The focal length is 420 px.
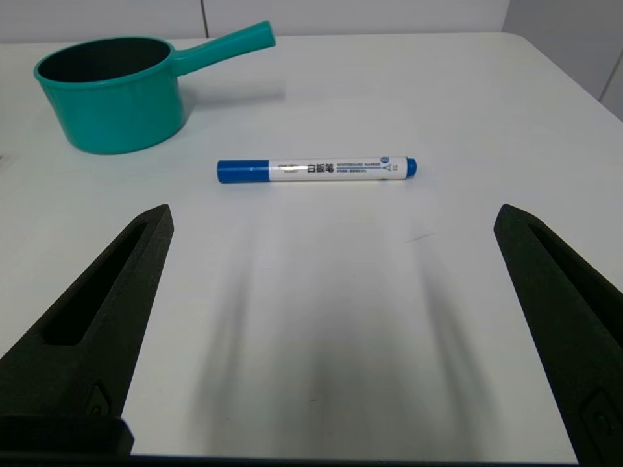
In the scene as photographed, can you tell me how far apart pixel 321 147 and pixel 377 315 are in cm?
18.1

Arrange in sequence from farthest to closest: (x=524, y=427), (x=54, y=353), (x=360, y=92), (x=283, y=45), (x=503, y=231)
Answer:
1. (x=283, y=45)
2. (x=360, y=92)
3. (x=524, y=427)
4. (x=503, y=231)
5. (x=54, y=353)

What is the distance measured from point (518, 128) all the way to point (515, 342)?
0.243 metres

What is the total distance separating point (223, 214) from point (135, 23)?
1.374 feet

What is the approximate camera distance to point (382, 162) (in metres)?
0.327

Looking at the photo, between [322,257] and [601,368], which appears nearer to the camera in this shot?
[601,368]

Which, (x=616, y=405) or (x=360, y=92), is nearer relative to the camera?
(x=616, y=405)

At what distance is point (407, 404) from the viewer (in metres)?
0.206

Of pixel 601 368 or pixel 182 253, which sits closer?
pixel 601 368

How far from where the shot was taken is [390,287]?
10.12 inches

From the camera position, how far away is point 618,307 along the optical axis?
9.5cm

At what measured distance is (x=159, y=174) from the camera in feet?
1.106

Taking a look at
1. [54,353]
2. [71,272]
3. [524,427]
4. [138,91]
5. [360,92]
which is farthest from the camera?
[360,92]

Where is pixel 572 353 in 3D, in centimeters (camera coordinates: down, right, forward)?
(2.7, 5.8, 9.6)

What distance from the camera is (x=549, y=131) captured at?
39.4cm

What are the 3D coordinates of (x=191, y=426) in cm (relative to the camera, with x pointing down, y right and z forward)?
(9.2, -5.7, 19.5)

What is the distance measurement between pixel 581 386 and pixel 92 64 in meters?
0.433

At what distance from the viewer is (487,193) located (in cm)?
32.5

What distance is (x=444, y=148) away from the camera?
0.371 metres

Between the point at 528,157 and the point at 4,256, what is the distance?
408mm

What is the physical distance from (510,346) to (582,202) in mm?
153

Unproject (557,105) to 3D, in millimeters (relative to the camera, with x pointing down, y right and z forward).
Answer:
(-130, 248, 433)

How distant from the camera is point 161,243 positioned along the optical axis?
0.400 feet
